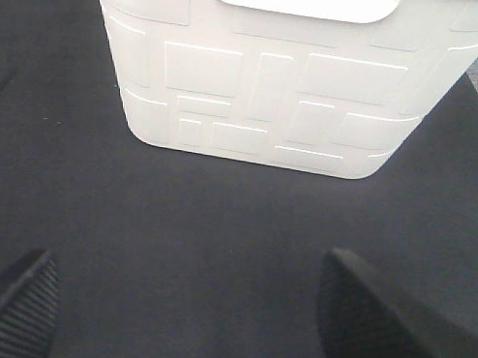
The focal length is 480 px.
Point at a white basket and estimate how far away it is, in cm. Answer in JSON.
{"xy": [265, 98], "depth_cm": 31.3}
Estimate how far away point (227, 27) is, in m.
0.264
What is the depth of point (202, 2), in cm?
25.1
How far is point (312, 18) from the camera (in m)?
0.248
